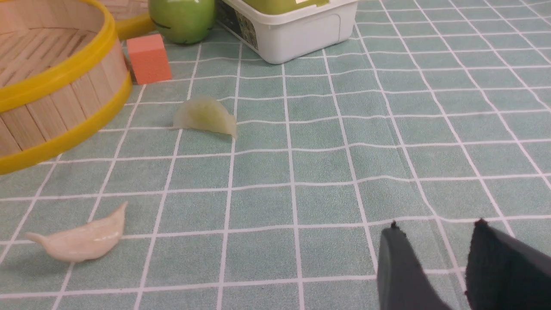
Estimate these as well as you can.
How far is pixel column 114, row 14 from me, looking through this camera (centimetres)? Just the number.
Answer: 49.2
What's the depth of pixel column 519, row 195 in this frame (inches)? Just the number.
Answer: 11.4
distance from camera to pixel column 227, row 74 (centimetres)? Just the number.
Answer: 42.1
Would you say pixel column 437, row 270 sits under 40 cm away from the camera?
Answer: Yes
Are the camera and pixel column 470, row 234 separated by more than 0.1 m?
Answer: Yes
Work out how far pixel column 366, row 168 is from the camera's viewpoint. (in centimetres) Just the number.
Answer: 31.1
